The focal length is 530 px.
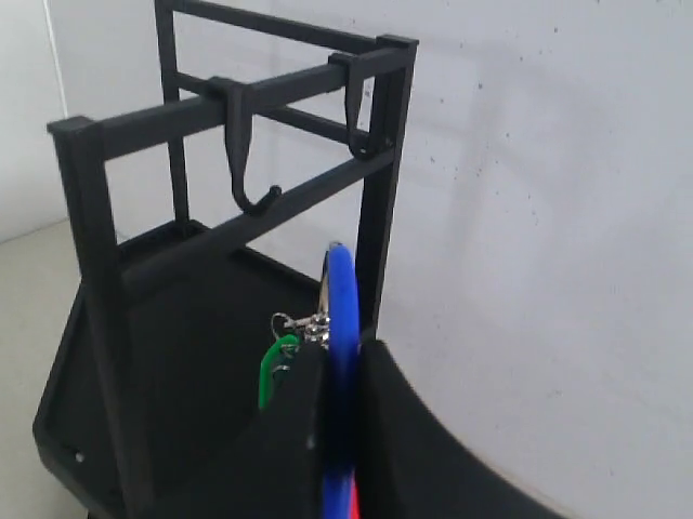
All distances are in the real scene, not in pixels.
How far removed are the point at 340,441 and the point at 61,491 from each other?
1.567 ft

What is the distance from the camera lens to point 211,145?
616 millimetres

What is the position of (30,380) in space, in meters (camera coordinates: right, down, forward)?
(-0.337, 0.153, 0.579)

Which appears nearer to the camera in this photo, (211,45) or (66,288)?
(211,45)

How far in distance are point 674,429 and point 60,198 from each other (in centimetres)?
86.8

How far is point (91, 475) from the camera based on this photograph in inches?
11.56

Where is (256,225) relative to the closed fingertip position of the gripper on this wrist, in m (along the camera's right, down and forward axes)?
(-0.040, -0.038, 0.125)

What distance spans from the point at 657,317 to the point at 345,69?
27.1 cm

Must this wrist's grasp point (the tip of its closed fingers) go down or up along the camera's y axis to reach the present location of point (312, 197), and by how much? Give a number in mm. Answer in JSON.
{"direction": "up", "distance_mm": 53}

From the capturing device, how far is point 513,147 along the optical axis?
39.0cm

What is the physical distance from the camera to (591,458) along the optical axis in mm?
440

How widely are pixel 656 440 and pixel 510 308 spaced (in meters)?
0.138

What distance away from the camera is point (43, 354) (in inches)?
24.18

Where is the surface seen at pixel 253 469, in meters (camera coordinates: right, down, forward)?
(-0.012, 0.031, 0.071)

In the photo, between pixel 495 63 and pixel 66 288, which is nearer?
pixel 495 63

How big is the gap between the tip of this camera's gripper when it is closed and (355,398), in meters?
0.024

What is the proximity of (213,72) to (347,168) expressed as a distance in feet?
1.099

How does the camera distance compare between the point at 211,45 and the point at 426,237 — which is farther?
the point at 211,45

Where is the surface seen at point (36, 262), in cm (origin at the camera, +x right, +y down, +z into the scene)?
(-44.3, 3.5, 77.3)

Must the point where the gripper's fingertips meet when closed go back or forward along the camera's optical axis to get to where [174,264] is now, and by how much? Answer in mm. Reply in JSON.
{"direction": "forward", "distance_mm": 95}

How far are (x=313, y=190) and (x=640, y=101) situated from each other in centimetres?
21.0

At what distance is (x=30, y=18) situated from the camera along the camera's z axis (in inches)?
28.69

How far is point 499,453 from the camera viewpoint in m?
0.503

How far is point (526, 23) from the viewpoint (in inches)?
13.99

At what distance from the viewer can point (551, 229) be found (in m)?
0.392

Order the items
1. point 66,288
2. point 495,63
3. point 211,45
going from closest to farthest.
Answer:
point 495,63 → point 211,45 → point 66,288

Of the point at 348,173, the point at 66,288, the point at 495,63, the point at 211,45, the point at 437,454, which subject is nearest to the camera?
the point at 437,454
